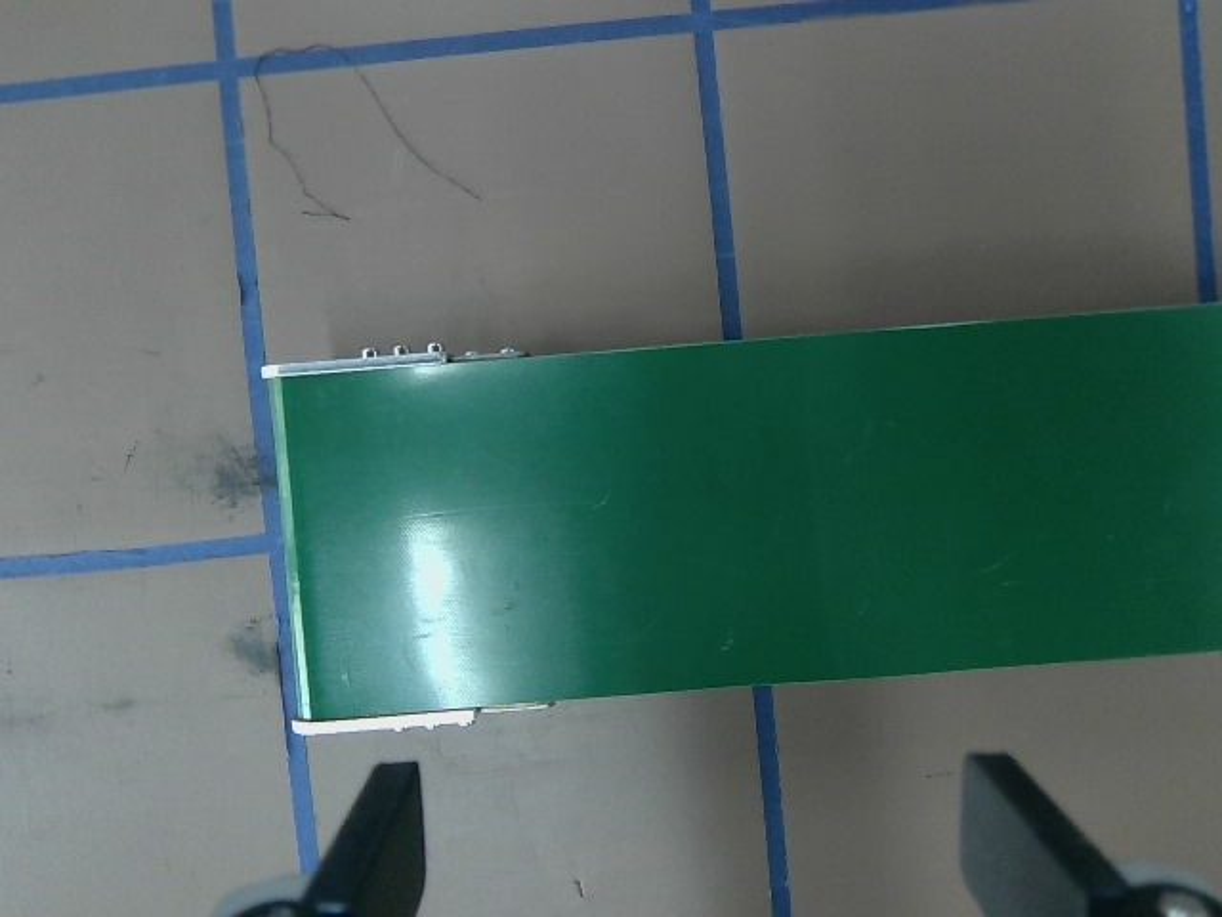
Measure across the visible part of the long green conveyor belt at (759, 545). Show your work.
Real size ≈ 14.7 cm
Edge pixels: (745, 342), (769, 681)
Size in pixels = √((769 − 745)² + (681 − 342)²) = 340 px
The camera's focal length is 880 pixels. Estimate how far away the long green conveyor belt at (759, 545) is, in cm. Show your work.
Distance from the camera = focal length × real size / size in pixels = 880 × 14.7 / 340 = 38.0 cm
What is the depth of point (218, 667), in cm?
45.3
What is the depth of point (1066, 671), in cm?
45.0
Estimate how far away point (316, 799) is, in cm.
45.4
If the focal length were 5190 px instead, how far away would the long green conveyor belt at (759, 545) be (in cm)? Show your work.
Distance from the camera = focal length × real size / size in pixels = 5190 × 14.7 / 340 = 224.4 cm
